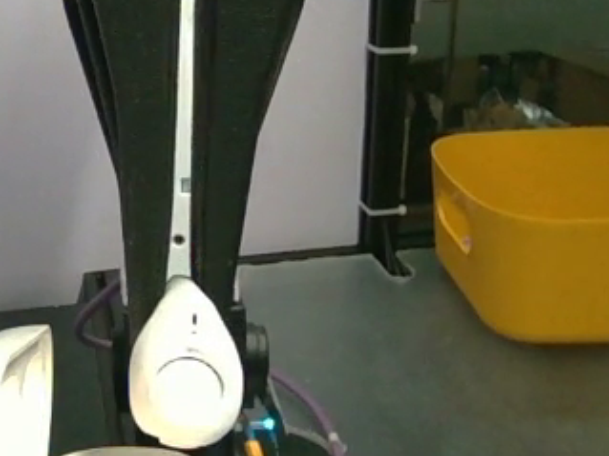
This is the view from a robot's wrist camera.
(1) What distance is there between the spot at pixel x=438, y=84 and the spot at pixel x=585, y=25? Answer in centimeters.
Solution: 50.0 centimeters
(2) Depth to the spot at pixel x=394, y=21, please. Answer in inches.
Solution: 30.3 inches
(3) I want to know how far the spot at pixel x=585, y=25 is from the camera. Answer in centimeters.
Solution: 290.5 centimeters
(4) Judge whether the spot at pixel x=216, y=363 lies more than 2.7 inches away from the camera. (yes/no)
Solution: yes
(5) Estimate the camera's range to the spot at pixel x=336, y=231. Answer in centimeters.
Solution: 86.7 centimeters
